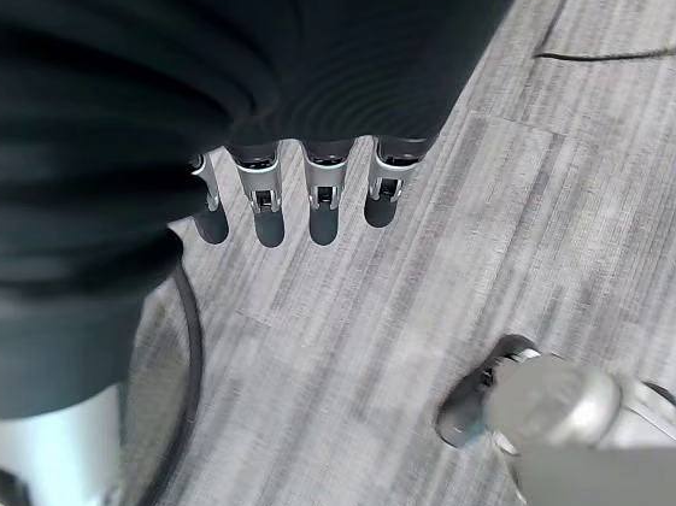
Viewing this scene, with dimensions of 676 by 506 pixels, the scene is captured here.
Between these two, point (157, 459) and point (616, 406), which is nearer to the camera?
point (616, 406)

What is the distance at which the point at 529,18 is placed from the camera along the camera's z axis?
0.653 meters

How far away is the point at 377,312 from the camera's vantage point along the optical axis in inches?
23.57

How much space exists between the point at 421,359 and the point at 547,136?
1.296 feet

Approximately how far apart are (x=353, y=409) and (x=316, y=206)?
46.7 centimetres

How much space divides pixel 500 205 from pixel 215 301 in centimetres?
47.9

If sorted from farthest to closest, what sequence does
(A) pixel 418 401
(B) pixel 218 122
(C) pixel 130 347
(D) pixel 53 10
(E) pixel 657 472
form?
(A) pixel 418 401
(E) pixel 657 472
(C) pixel 130 347
(B) pixel 218 122
(D) pixel 53 10

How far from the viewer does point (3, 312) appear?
2.23 inches

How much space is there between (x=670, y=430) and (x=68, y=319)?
39.1 cm

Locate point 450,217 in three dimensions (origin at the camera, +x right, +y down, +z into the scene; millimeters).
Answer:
(173, -54, 607)

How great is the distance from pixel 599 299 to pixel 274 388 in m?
0.504

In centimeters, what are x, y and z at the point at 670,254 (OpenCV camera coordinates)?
(48.2, 0.4, 58.7)

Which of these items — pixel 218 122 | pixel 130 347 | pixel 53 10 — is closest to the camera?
pixel 53 10

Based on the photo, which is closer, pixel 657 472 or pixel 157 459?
pixel 657 472

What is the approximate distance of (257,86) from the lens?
0.067m

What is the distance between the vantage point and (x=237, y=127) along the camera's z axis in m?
0.084

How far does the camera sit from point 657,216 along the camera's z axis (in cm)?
59.6

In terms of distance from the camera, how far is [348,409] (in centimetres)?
57.4

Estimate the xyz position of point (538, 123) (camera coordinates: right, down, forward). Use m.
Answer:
(0.308, -0.200, 0.625)

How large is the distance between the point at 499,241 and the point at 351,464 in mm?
405

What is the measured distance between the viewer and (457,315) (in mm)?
586

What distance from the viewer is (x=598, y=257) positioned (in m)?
0.593

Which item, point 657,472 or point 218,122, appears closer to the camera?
point 218,122
